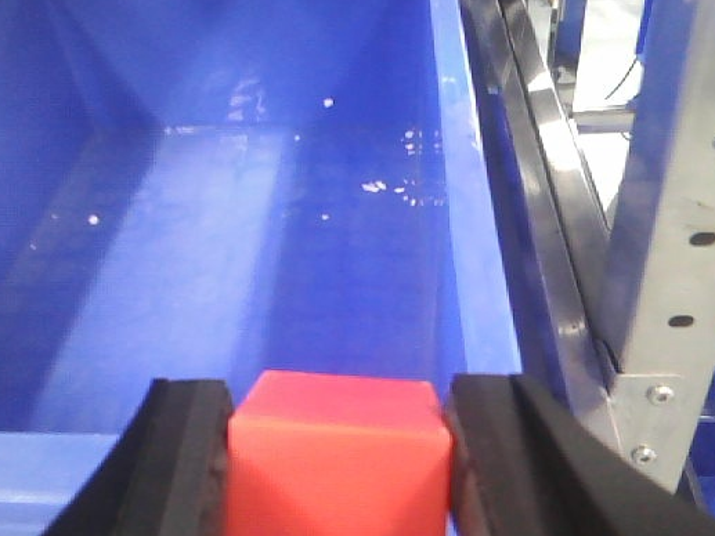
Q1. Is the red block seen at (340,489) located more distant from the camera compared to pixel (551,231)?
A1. no

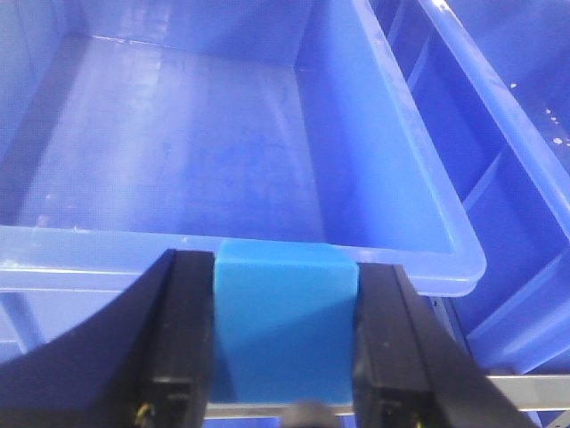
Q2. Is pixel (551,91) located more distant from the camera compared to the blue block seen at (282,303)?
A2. yes

